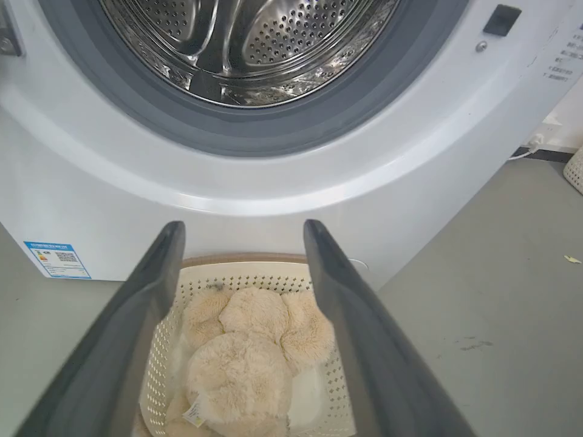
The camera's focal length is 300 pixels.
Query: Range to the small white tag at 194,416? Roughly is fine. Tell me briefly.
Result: Around 323 millimeters.
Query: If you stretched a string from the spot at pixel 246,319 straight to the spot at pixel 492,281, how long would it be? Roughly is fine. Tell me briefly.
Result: Looks like 604 millimeters.
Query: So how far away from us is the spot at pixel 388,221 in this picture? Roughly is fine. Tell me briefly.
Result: Approximately 419 millimeters.
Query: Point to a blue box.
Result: This photo doesn't show any blue box.
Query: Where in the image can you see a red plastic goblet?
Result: I can't find the red plastic goblet in this picture.
